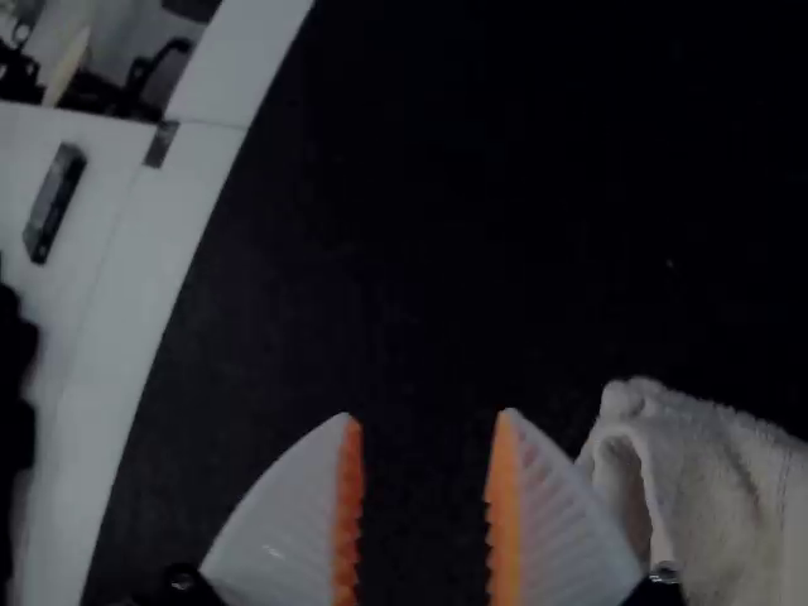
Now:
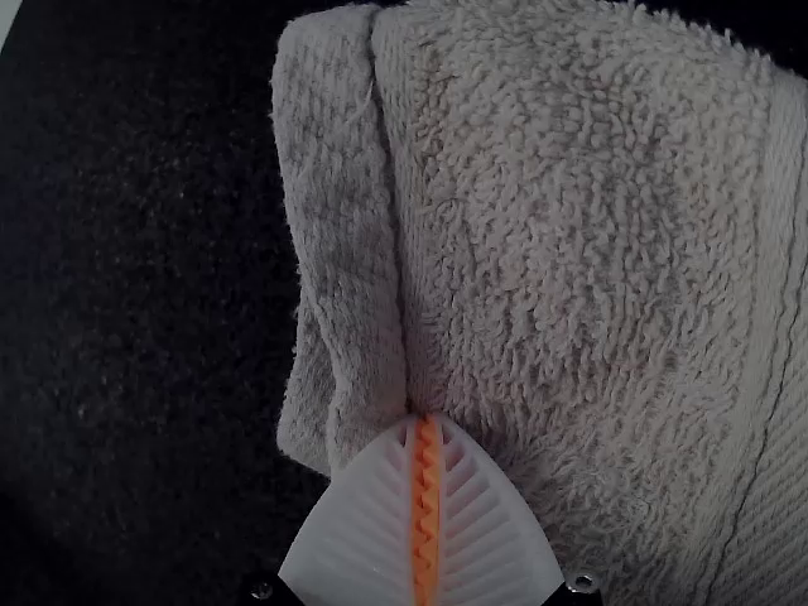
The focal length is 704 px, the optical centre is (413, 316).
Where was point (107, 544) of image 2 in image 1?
out of view
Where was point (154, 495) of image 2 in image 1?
out of view
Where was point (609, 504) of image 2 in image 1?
out of view
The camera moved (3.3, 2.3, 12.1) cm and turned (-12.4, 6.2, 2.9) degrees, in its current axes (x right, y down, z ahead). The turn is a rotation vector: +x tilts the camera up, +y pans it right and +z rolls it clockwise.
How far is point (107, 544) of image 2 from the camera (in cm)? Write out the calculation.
Match in image 1: out of view, so can't triangulate
Estimated depth: about 20.6 cm
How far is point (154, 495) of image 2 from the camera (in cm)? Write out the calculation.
Match in image 1: out of view, so can't triangulate
Estimated depth: about 19.1 cm
